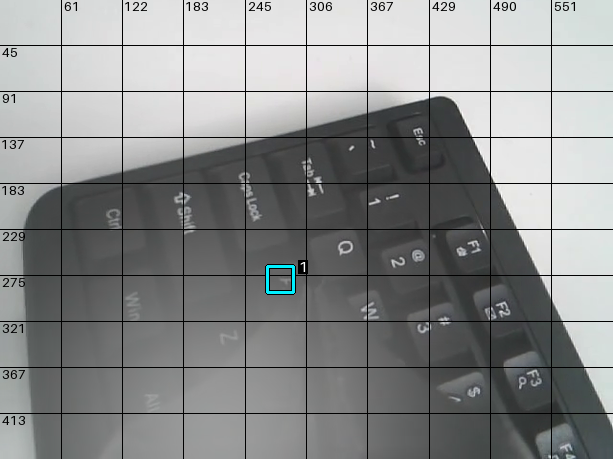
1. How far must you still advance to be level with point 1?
About 1.4 centimetres, forward only.
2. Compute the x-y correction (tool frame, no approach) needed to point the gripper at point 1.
Just 0.9 centimetres left and 1.0 centimetres up.
